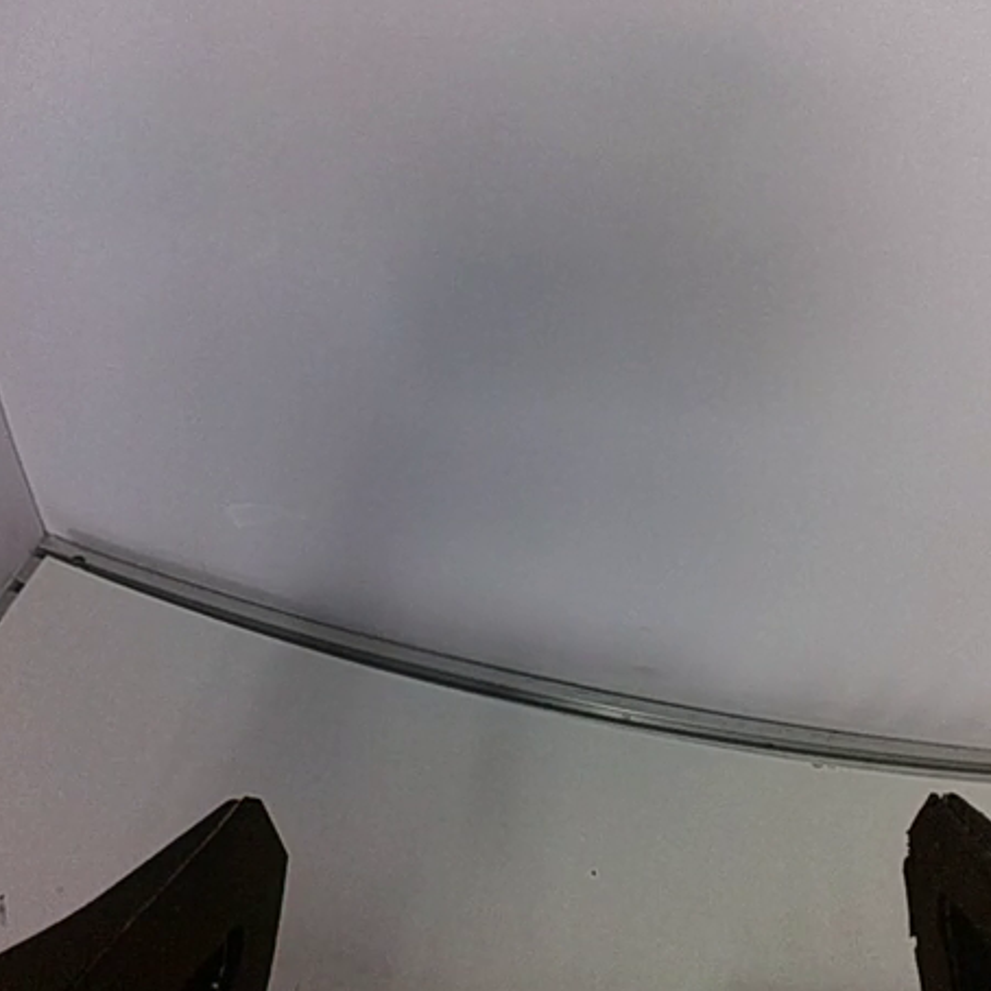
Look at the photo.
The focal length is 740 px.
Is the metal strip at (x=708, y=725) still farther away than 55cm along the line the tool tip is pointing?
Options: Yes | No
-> No
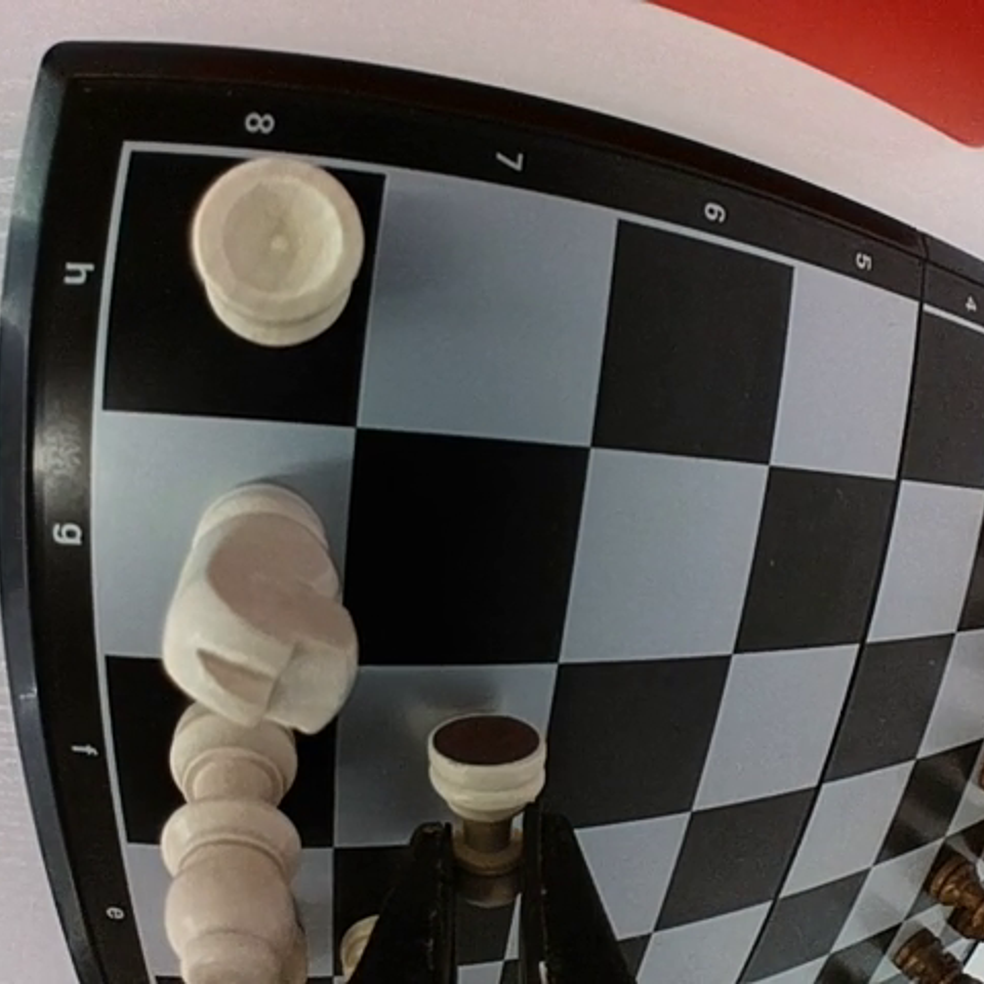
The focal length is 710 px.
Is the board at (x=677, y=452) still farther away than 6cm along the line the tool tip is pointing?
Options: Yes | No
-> No
